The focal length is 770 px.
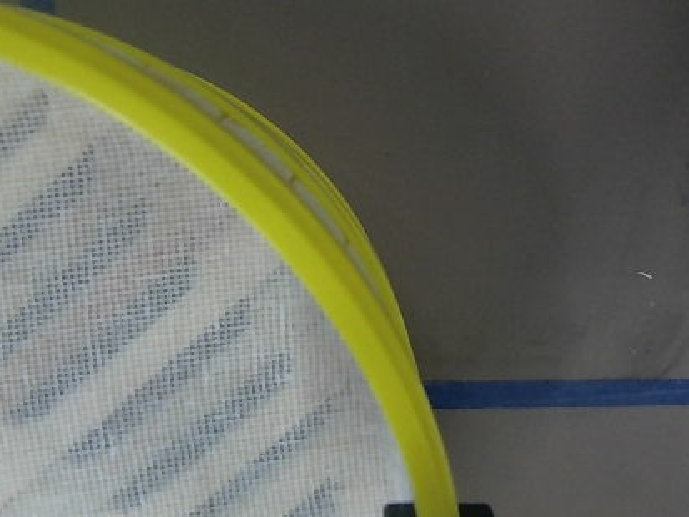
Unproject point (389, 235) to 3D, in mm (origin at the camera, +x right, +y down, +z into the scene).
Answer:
(15, -7, 250)

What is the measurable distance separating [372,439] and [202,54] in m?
0.137

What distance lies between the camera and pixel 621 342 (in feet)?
0.854

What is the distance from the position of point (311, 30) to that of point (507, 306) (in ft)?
0.358

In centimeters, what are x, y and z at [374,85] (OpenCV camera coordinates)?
(0.9, -5.4, 24.1)

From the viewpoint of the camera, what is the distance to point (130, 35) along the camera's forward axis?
235mm

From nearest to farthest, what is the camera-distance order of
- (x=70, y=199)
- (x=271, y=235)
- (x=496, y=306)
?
(x=271, y=235) < (x=70, y=199) < (x=496, y=306)

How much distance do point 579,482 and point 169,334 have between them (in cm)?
17.8

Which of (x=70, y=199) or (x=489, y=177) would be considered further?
(x=489, y=177)

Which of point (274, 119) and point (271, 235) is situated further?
point (274, 119)

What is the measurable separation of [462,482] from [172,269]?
6.28 inches

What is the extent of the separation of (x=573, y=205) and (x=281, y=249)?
0.159 m

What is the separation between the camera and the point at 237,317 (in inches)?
6.00

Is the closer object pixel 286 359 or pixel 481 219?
pixel 286 359

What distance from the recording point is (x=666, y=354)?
262mm

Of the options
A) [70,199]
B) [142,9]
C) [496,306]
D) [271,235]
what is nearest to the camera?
[271,235]

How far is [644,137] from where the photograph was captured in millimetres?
247

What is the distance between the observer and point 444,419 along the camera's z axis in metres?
0.263

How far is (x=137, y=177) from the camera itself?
0.145 meters

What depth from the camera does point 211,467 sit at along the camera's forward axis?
0.160 m

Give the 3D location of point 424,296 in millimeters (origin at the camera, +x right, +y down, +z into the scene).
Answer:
(27, 12, 254)

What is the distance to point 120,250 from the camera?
0.150 metres

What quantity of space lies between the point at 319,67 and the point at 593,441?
0.158m
